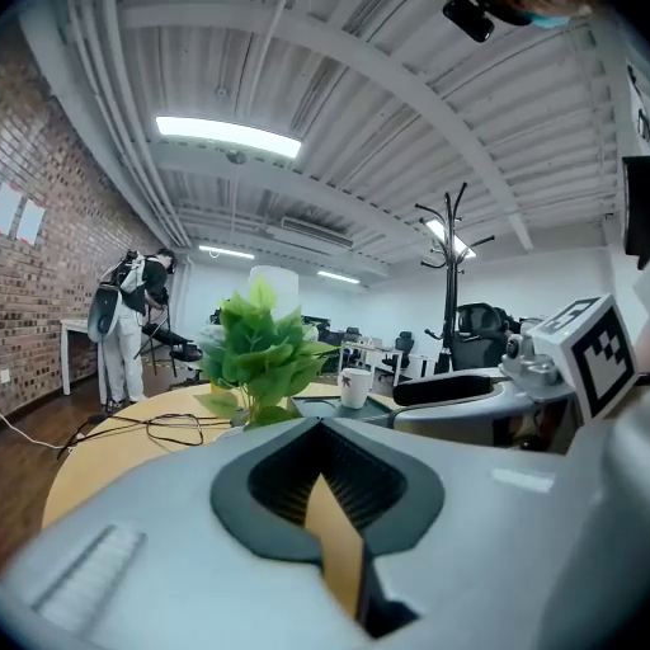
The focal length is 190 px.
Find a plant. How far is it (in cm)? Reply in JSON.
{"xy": [264, 357], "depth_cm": 18.5}
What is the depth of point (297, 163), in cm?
195.3
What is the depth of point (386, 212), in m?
2.687
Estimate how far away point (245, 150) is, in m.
1.748
